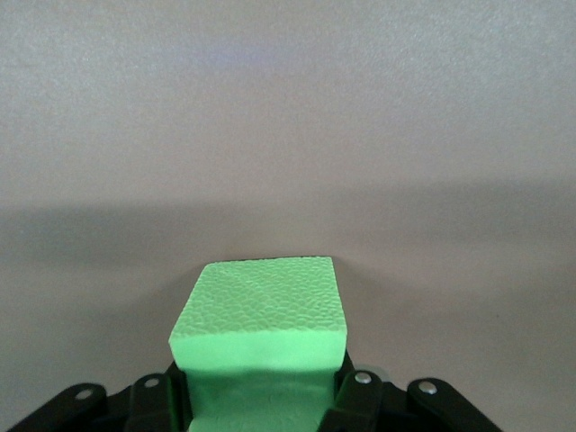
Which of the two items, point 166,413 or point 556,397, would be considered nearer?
point 166,413

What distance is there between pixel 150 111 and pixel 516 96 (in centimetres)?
16.6

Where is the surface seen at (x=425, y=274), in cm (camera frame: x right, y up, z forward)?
(6.9, -2.9, 17.7)

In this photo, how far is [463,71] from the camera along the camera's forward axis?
15.4cm

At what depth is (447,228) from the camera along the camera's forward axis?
17.1 centimetres

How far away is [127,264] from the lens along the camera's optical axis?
0.176 m

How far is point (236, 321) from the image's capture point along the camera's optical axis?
0.117m

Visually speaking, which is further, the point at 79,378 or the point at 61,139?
the point at 79,378

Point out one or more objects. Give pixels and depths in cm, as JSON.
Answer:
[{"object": "green block", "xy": [261, 310], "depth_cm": 12.3}]

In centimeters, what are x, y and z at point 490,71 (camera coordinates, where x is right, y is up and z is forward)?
(8.9, 6.5, 15.4)

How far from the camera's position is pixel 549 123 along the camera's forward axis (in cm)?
15.9

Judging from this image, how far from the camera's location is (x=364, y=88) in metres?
0.156

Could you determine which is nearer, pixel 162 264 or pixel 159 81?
pixel 159 81

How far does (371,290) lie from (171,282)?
0.103 metres

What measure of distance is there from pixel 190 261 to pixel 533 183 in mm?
172

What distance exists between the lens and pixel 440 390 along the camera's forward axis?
0.341ft

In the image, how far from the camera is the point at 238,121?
159 mm

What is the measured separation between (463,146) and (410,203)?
3.5 cm
